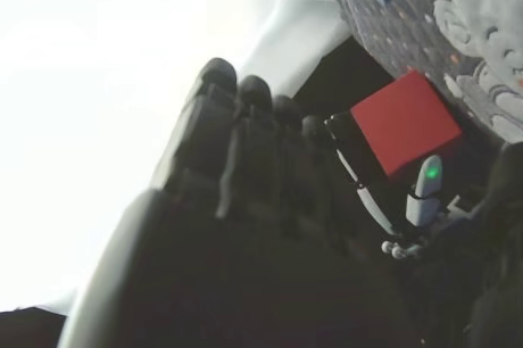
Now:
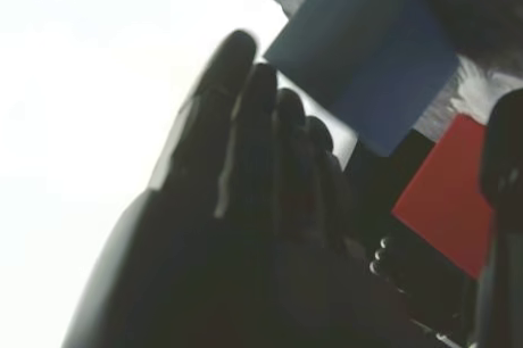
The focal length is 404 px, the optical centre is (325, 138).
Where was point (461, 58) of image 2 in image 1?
out of view
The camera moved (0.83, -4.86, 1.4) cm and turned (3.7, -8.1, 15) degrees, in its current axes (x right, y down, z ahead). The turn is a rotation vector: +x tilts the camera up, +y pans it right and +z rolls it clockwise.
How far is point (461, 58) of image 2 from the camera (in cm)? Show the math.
Match in image 1: out of view, so can't triangulate
Estimated depth ≈ 10.9 cm
